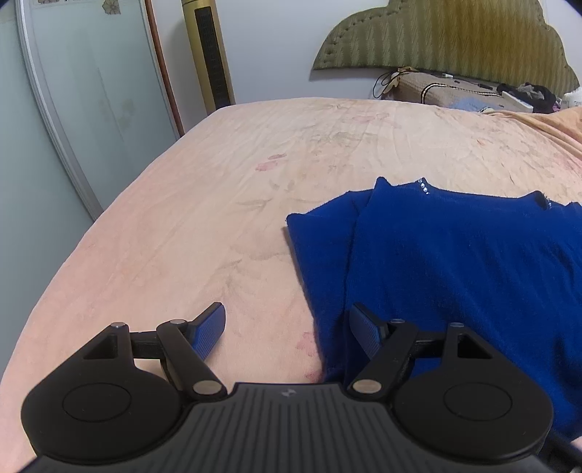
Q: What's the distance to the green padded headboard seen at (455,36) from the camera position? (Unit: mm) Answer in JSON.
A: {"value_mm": 895}
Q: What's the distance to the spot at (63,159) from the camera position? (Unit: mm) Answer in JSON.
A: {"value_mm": 541}
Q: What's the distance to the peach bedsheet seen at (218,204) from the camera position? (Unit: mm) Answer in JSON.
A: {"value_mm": 297}
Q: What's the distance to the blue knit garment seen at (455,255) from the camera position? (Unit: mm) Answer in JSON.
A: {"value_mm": 190}
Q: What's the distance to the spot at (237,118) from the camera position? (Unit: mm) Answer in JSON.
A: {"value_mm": 522}
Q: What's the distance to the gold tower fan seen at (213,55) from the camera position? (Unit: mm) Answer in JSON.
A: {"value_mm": 869}
